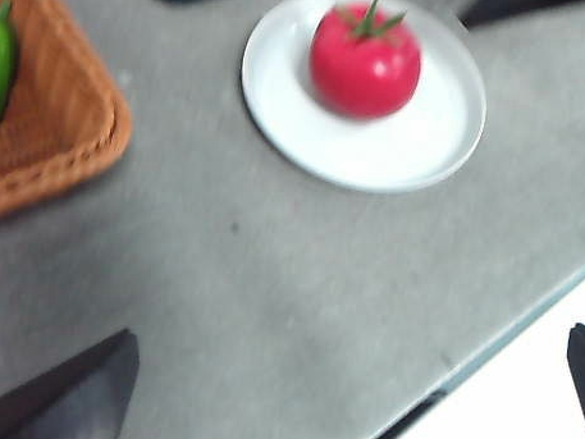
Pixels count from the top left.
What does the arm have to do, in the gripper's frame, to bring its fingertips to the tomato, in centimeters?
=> right by 0.5; up by 2.8; forward by 29.1
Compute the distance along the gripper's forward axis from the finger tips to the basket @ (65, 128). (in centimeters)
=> 24.4
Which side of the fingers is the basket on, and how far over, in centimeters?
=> left by 17.7
